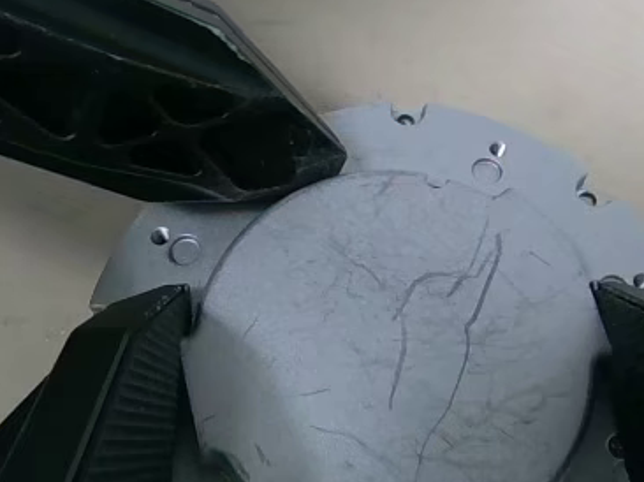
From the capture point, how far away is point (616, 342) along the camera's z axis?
0.09 meters

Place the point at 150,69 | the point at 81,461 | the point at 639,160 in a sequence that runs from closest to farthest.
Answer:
the point at 81,461, the point at 150,69, the point at 639,160

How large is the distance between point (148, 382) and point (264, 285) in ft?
0.08

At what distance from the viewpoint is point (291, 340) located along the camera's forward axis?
3.72 inches

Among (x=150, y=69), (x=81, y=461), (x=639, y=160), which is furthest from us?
(x=639, y=160)

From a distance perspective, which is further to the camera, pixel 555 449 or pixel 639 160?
pixel 639 160

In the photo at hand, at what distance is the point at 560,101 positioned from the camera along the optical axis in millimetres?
154

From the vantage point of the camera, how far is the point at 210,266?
0.331ft

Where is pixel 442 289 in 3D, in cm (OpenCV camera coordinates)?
(1.7, 0.7, 9.8)

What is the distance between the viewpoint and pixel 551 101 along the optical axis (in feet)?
0.51

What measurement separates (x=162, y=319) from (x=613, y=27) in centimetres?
13.1

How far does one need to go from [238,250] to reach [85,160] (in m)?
0.03

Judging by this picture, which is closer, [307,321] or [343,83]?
[307,321]

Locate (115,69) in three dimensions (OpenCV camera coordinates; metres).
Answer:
(-0.025, -0.021, 0.084)

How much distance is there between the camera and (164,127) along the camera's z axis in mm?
95

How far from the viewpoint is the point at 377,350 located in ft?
0.31

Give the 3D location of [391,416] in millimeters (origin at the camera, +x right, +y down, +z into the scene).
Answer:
(9, 23, 90)

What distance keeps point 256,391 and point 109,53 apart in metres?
0.05

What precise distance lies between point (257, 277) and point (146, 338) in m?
0.02

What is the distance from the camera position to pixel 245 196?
0.338 ft

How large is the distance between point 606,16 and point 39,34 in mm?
134

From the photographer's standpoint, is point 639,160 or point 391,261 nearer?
point 391,261

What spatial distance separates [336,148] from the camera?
0.10m
